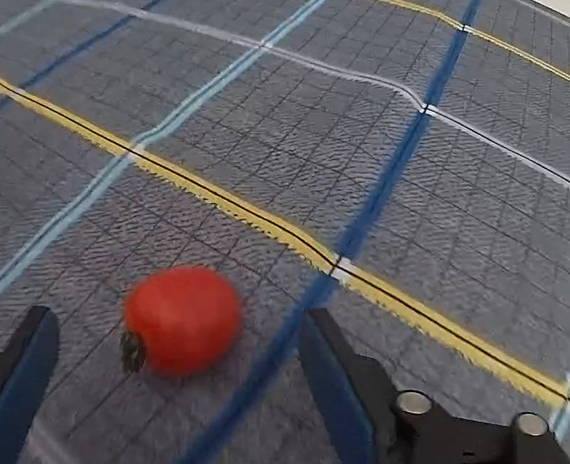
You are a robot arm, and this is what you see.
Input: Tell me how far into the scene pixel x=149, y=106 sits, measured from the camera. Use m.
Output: 0.209 m
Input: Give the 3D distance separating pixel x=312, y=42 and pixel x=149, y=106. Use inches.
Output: 4.2 in
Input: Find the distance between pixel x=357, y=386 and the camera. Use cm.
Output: 8.6 cm
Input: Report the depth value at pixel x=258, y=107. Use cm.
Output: 20.9 cm
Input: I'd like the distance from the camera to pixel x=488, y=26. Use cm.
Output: 27.6 cm
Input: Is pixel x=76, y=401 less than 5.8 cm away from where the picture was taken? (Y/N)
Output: N
